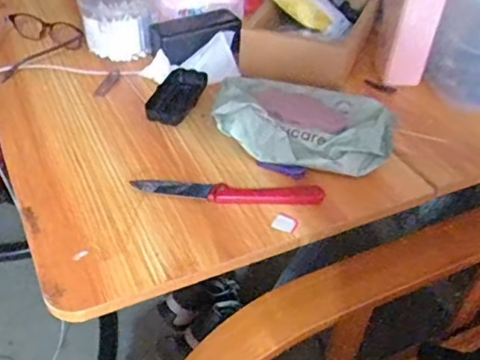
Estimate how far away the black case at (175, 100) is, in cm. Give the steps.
Opposite edges: (194, 69), (157, 122)
True size parallel to the image plane ≈ 8.4 cm
Size in the image = sqrt((194 - 157)^2 + (122 - 69)^2) = 65 px
Focal length ≈ 530 px
Distance from the camera = focal length * true size / size in the image = 530 * 8.4 / 65 = 68.5 cm
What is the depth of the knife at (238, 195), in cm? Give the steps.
Opposite edges: (138, 190), (325, 196)
True size parallel to the image plane ≈ 20.2 cm
Size in the image = sqrt((325 - 138)^2 + (196 - 190)^2) = 187 px
Distance from the camera = focal length * true size / size in the image = 530 * 20.2 / 187 = 57.3 cm
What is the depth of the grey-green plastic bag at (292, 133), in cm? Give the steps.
Opposite edges: (211, 112), (393, 141)
True size parallel to the image plane ≈ 21.7 cm
Size in the image = sqrt((393 - 211)^2 + (141 - 112)^2) = 184 px
Distance from the camera = focal length * true size / size in the image = 530 * 21.7 / 184 = 62.5 cm
